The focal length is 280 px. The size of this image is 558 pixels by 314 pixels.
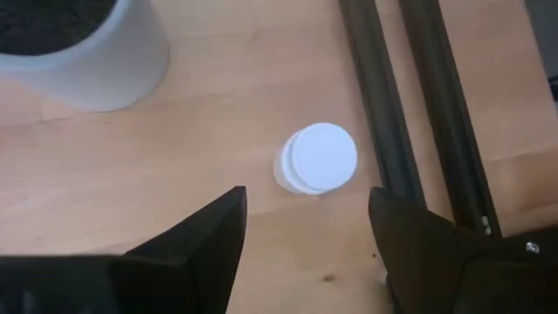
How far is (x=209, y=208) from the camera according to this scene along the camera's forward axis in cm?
8.5

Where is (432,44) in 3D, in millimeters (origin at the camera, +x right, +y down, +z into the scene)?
(123, -92, 226)

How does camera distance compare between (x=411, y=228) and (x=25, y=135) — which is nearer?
(x=411, y=228)

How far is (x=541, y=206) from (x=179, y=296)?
30.2 cm

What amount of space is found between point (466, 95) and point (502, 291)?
238mm

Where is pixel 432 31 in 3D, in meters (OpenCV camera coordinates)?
(0.125, -0.103, 0.228)

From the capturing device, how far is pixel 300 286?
207 millimetres

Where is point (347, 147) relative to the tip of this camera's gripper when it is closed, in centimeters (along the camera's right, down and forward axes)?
(2.6, -2.5, 4.3)

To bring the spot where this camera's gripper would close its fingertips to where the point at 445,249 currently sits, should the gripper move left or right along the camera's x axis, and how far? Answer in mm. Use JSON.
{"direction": "right", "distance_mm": 27}

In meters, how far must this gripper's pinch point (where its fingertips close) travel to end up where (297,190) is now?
0.073

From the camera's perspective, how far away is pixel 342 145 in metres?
0.151

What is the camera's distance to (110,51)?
0.146 meters

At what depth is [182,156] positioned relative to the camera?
8.16 inches

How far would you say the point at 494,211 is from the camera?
220 millimetres

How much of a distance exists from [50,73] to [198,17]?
12.0 cm

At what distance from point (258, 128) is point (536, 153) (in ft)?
0.789

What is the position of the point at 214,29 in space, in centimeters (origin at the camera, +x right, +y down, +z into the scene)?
(-5.0, -10.2, 22.1)

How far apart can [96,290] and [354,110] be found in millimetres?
217

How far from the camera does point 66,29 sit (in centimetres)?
13.6

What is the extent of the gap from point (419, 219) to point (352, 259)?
15.0cm

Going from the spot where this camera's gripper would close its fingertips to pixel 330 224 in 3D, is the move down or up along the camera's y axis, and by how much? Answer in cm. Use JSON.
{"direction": "down", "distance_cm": 3.0}

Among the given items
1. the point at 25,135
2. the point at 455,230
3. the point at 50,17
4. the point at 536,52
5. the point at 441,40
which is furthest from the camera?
the point at 536,52

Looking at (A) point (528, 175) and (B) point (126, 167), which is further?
(A) point (528, 175)

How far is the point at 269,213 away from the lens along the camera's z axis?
0.210 metres

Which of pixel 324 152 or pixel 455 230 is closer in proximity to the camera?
pixel 455 230

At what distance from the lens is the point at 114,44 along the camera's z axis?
14.6 cm

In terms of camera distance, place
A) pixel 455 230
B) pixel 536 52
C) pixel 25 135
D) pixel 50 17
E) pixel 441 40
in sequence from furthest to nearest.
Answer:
pixel 536 52 > pixel 441 40 > pixel 25 135 > pixel 50 17 > pixel 455 230
